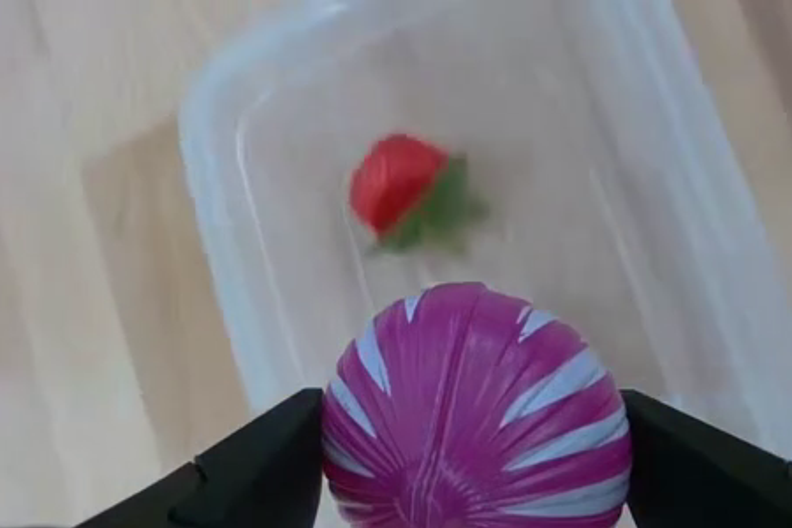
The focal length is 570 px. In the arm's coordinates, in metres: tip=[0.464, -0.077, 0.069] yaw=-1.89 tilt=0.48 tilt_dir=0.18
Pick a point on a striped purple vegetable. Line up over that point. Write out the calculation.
Striped purple vegetable: pixel (477, 442)
Spot straight below the gripper: (478, 421)
Offset right in the image ≈ 0.004 m
Offset up in the image ≈ -0.001 m
Image right, in the arm's axes = (cos(yaw), sin(yaw)) = (cos(-1.89), sin(-1.89)) = (-0.314, -0.949)
Image up, in the arm's axes = (-sin(yaw), cos(yaw)) = (0.949, -0.314)
Move = offset right * image right + offset up * image up = 0.004 * (-0.314, -0.949) + (-0.001) * (0.949, -0.314) = (-0.002, -0.003) m
Goal = tip + move = (0.464, -0.077) + (-0.002, -0.003) = (0.462, -0.080) m
Distance to move = sqrt((-0.002)^2 + (-0.003)^2) = 0.004 m
Lined up to begin with (within 0.02 m)? 0.004 < 0.02, so yes
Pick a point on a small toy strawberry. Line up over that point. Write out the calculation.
Small toy strawberry: pixel (414, 203)
Spot straight below the gripper: (478, 421)
Offset right in the image ≈ -0.026 m
Offset up in the image ≈ 0.057 m
Image right, in the arm's axes = (cos(yaw), sin(yaw)) = (cos(-1.89), sin(-1.89)) = (-0.314, -0.949)
Image up, in the arm's axes = (-sin(yaw), cos(yaw)) = (0.949, -0.314)
Move = offset right * image right + offset up * image up = -0.026 * (-0.314, -0.949) + 0.057 * (0.949, -0.314) = (0.062, 0.007) m
Goal = tip + move = (0.464, -0.077) + (0.062, 0.007) = (0.526, -0.070) m
Distance to move = sqrt(0.062^2 + 0.007^2) = 0.062 m
Lined up to begin with (within 0.02 m)? 0.062 >= 0.02, so no
